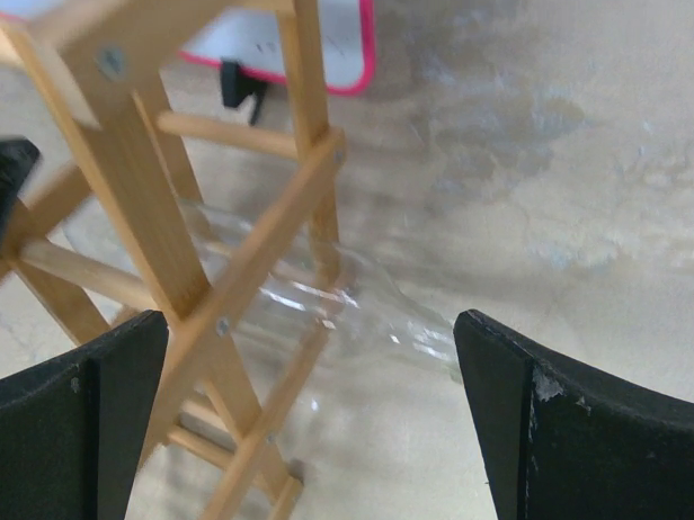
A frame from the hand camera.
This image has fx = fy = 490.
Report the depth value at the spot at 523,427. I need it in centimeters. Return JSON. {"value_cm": 10.5}
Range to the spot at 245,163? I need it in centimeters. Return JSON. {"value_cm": 35.6}
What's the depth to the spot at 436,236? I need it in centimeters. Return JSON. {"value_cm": 31.0}
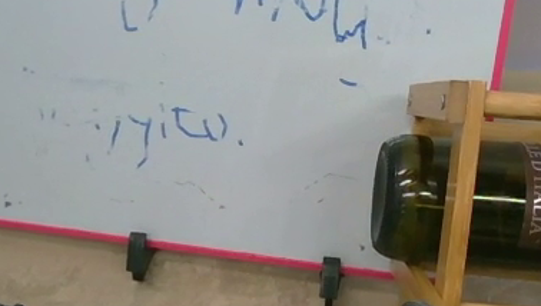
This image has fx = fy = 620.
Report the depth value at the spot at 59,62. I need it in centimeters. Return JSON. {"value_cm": 47.2}
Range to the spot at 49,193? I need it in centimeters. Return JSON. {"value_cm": 48.9}
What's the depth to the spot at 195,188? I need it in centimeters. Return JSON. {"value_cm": 47.1}
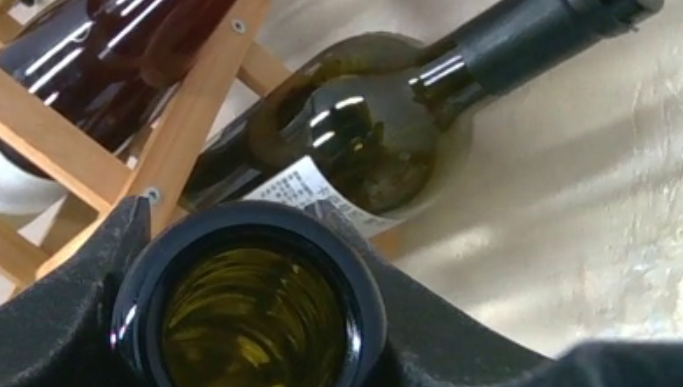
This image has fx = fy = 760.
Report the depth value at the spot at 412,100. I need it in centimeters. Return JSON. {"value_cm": 27.6}
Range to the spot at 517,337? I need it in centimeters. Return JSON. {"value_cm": 38.1}
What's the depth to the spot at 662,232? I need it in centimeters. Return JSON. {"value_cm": 33.3}
